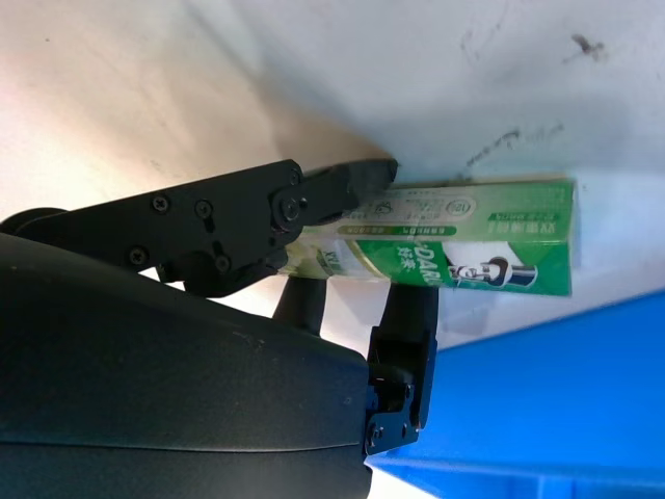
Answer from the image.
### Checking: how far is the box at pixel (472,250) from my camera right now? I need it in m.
0.12 metres

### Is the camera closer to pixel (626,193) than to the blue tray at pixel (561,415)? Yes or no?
Yes

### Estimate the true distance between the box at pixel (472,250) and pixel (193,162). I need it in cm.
14 centimetres

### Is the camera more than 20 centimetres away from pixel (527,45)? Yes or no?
No

